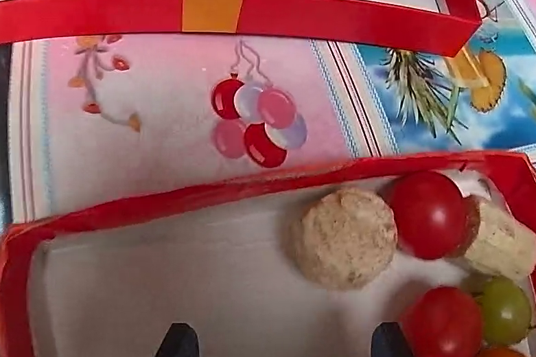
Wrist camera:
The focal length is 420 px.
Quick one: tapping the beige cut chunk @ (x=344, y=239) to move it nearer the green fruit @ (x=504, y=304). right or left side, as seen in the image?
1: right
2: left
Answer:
2
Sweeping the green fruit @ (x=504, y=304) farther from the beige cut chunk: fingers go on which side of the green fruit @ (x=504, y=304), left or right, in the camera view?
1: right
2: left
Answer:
2
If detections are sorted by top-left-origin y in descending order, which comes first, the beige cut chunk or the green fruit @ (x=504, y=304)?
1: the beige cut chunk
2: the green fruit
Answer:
2
